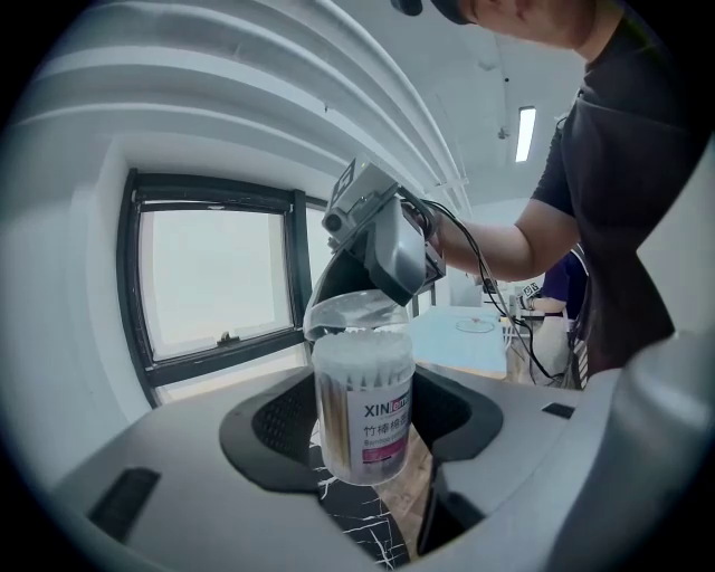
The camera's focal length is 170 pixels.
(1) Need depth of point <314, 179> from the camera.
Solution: ~32.3 inches
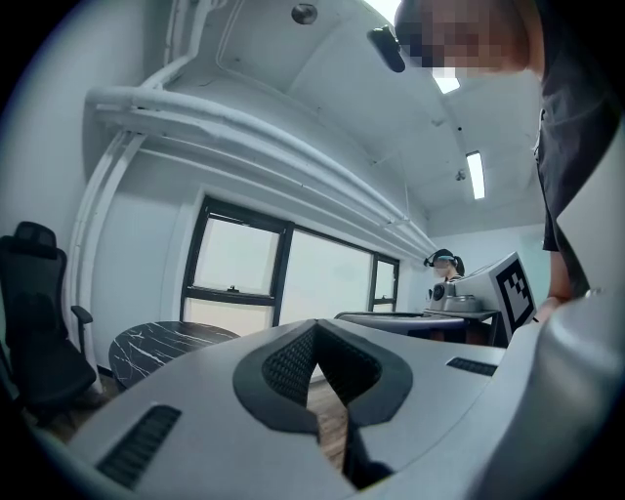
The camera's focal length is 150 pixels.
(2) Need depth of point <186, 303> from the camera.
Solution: ~40.0 inches
